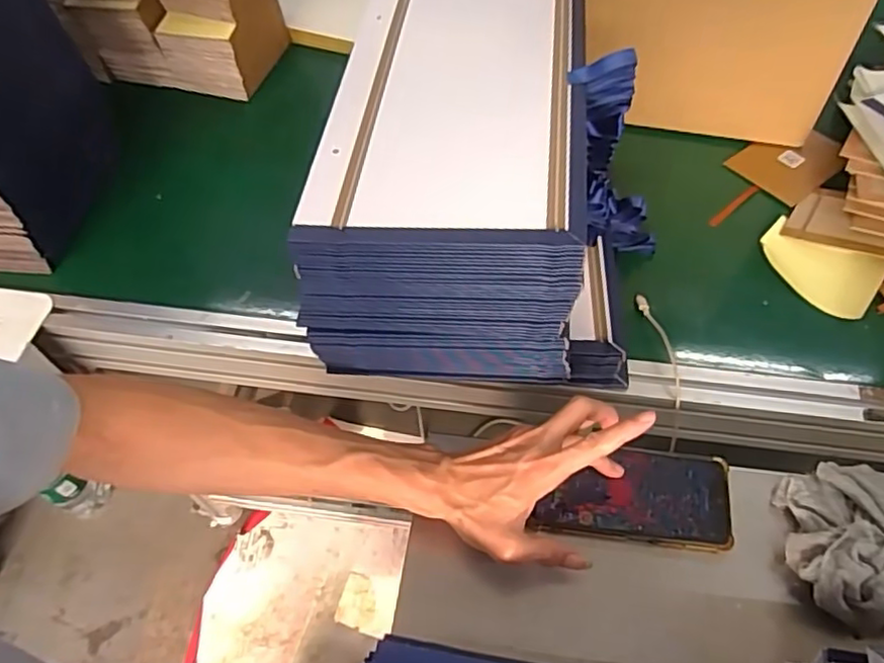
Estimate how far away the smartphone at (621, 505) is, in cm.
54.0
